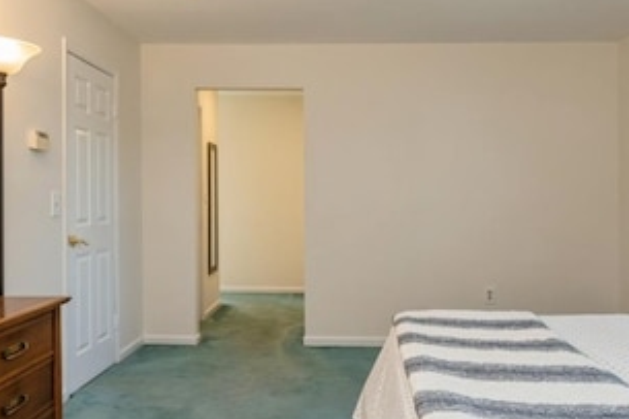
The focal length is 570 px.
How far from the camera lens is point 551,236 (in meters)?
4.75

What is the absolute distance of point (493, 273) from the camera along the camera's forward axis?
4742 mm

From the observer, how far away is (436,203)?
187 inches

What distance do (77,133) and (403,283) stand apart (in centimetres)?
275

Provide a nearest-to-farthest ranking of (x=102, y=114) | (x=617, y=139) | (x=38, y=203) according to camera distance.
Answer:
(x=38, y=203)
(x=102, y=114)
(x=617, y=139)

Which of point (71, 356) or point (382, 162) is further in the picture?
point (382, 162)

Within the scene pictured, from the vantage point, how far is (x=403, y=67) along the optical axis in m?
4.73

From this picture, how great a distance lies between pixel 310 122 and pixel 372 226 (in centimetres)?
99

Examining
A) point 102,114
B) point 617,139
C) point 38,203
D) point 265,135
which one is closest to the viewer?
point 38,203

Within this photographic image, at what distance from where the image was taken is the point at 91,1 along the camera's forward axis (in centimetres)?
366

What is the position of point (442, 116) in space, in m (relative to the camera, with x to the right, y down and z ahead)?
(1.04, -0.76, 4.73)

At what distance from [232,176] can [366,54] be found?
10.8 ft

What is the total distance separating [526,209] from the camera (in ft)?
15.6

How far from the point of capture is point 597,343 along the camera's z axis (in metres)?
1.98

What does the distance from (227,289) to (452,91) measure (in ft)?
13.4

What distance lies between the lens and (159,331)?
187 inches

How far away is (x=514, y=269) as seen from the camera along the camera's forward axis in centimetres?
474

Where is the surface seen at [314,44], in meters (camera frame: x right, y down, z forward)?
(0.00, -1.34, 4.68)

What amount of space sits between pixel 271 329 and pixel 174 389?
1.79 m

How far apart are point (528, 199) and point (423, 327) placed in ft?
9.73

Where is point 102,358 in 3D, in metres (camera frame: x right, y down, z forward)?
(-1.46, 1.02, 3.87)

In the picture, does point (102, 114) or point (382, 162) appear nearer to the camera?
point (102, 114)

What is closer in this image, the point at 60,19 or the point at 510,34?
the point at 60,19
